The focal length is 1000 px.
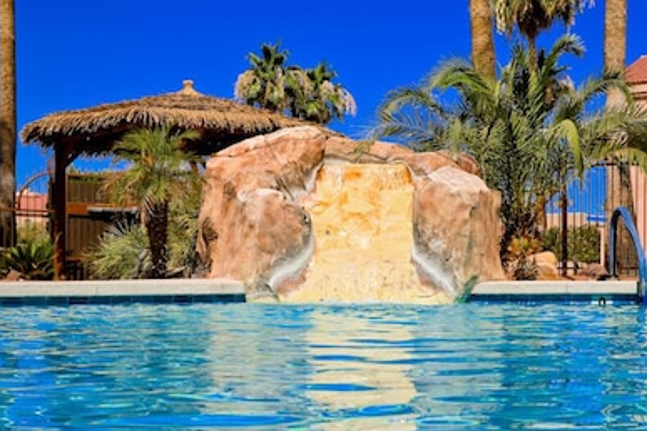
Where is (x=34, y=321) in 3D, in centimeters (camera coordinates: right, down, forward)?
(-276, 102, 979)

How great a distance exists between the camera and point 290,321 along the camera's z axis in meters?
9.51

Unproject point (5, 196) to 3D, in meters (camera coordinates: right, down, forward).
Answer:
(-7.22, -0.42, 23.50)

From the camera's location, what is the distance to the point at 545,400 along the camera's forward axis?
179 inches

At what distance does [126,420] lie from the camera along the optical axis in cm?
417

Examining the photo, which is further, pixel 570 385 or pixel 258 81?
pixel 258 81

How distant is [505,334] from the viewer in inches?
312

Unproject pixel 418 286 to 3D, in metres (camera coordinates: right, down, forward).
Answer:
(1.22, 0.91, 12.70)

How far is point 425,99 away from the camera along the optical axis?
624 inches

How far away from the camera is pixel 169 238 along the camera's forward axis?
57.4ft

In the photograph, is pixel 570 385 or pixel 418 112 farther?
pixel 418 112

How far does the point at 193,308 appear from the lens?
455 inches

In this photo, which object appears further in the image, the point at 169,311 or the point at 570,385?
the point at 169,311

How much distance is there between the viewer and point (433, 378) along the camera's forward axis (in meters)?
5.28

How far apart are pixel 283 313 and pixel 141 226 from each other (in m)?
7.80

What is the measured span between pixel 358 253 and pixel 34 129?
935cm

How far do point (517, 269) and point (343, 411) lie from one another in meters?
11.2

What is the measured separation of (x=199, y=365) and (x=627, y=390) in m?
2.60

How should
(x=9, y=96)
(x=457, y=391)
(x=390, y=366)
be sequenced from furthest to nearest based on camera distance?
(x=9, y=96) > (x=390, y=366) > (x=457, y=391)

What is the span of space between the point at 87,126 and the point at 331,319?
11.2 meters

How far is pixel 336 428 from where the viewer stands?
12.7ft

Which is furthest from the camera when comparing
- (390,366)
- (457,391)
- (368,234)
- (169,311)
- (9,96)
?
(9,96)

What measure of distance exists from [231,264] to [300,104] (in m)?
34.2
